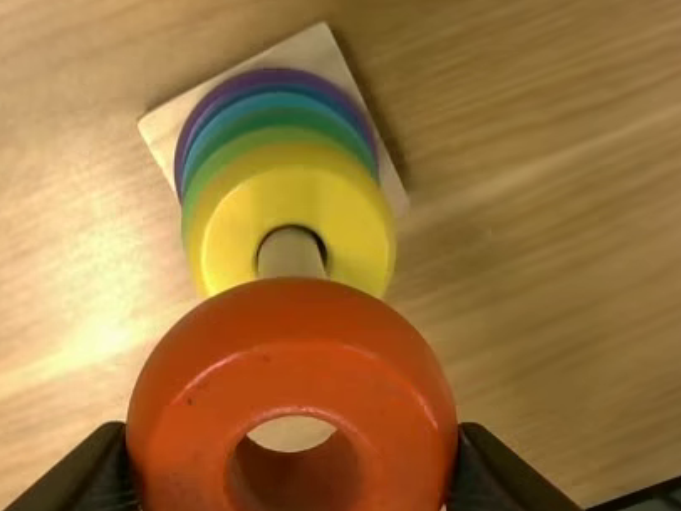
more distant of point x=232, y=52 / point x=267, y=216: Point x=232, y=52
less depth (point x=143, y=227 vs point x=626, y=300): Point x=143, y=227
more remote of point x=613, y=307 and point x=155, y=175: Point x=613, y=307
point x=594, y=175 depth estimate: 30.3 centimetres
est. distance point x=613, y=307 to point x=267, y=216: 23.2 centimetres
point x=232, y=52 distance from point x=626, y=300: 21.6 centimetres
